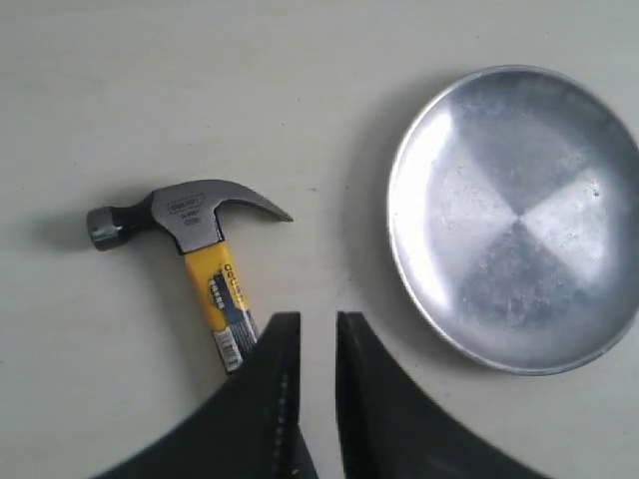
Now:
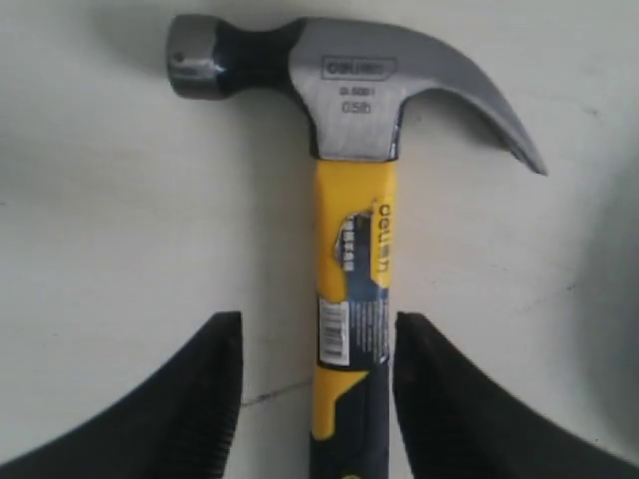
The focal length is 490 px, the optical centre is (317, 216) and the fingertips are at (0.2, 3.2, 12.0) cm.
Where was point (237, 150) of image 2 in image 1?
[139, 272]
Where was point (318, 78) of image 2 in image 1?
[168, 214]
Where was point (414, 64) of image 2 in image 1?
[211, 193]
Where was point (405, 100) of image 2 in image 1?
[215, 210]
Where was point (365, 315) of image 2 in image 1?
[241, 330]
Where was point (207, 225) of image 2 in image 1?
[134, 323]
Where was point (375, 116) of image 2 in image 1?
[203, 222]
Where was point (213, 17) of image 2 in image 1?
[106, 206]
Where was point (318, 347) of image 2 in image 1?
[223, 363]
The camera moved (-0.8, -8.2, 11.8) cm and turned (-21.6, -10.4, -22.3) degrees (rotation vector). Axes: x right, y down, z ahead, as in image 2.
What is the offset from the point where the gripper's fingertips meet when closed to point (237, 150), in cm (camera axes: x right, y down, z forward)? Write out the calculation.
Same point in image 1: (139, 272)
Lens distortion: small
Without the rotation = (139, 272) rotated by (21.6, 10.4, 22.3) degrees = (255, 34)
Shift in y = 34 − 150 = -116 px
Pixels from centre = 34 − 216 = -182 px
Depth = (focal length × move down − pixels from centre × move ahead) ÷ shift = (490 × (-8.2) − (-182) × 11.8) ÷ (-116) = (-4018 − (-2147.6)) ÷ (-116) = -1870.4 ÷ (-116) = 16.1 cm
Right of the camera = (x − centre x) × depth ÷ focal length = (237 − 317) × 16.1 ÷ 490 = -2.6 cm
Down from the camera = (y − centre y) × depth ÷ focal length = (150 − 216) × 16.1 ÷ 490 = -2.2 cm
From the fingertips = (right, down, depth) − fingertips = (-2.6, -2.2, 16.1) − (0.2, 3.2, 12.0) = (-2.8, -5.4, 4.1) cm
Is that point where the fingertips would close? no
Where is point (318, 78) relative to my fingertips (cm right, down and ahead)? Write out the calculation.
Same point in image 1: (168, 214)
Lens distortion: small
Without the rotation = (168, 214) rotated by (21.6, 10.4, 22.3) degrees = (300, -17)
Shift in y = -17 − 78 = -95 px
Pixels from centre = -17 − 216 = -233 px
Depth = (focal length × move down − pixels from centre × move ahead) ÷ shift = (490 × (-8.2) − (-233) × 11.8) ÷ (-95) = (-4018 − (-2749.4)) ÷ (-95) = -1268.6 ÷ (-95) = 13.4 cm
Right of the camera = (x − centre x) × depth ÷ focal length = (318 − 317) × 13.4 ÷ 490 = 0.0 cm
Down from the camera = (y − centre y) × depth ÷ focal length = (78 − 216) × 13.4 ÷ 490 = -3.8 cm
From the fingertips = (right, down, depth) − fingertips = (0.0, -3.8, 13.4) − (0.2, 3.2, 12.0) = (-0.2, -7.0, 1.4) cm
Is that point where the fingertips would close? no
